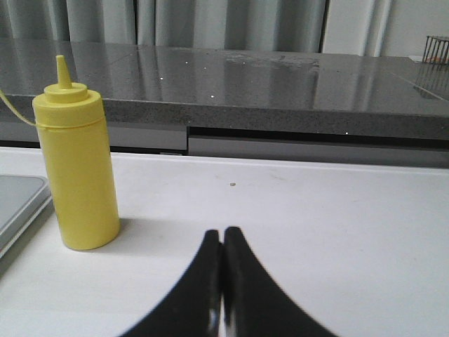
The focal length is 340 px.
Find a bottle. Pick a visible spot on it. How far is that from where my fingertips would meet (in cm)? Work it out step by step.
Where the fingertips would meet: pixel (231, 255), depth ~ 11.7 cm
Bottle: pixel (76, 169), depth ~ 32.7 cm
Forward = object depth - fingertip depth = 32.7 - 11.7 = 21.0 cm
Right of the fingertips ~ -14.0 cm
Down from the fingertips ~ -2.3 cm
Total distance = sqrt(forward**2 + right**2 + down**2) = sqrt(21.0**2 + (-14.0)**2 + (-2.3)**2) = 25.3 cm
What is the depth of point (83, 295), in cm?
32.1
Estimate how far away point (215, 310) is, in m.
0.07
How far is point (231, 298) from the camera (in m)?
0.08
